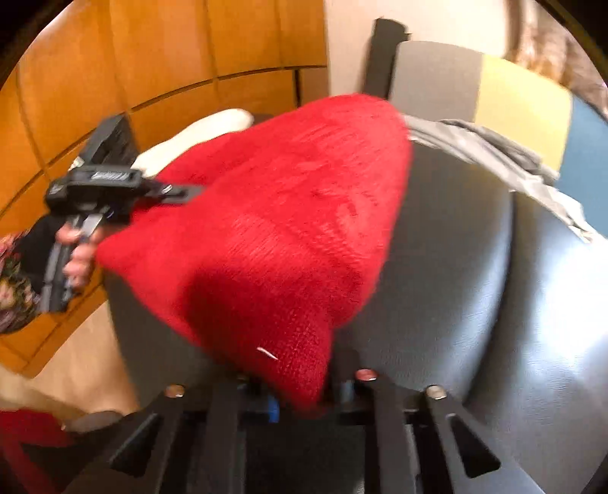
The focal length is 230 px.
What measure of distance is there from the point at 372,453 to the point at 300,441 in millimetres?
68

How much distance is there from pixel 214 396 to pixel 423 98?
106.9 cm

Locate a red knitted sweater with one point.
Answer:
[288, 212]

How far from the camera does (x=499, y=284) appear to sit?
0.480 feet

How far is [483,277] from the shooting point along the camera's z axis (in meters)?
0.153

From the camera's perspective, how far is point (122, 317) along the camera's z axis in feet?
0.498

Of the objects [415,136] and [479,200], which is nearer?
[479,200]

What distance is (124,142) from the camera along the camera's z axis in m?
0.182

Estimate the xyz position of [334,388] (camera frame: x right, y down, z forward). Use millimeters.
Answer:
(11, 43, 73)

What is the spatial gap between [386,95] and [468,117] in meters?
0.405

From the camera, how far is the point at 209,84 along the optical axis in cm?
69.0

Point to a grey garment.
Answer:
(494, 151)

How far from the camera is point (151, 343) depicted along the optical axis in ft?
0.447

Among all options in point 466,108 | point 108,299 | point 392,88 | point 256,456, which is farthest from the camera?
point 392,88

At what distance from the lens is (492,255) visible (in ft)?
0.550

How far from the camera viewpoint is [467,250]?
17.3 cm

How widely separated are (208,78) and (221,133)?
71.1cm

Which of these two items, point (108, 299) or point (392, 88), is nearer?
point (108, 299)

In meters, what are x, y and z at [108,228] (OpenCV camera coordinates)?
(-0.210, -0.040, 0.184)
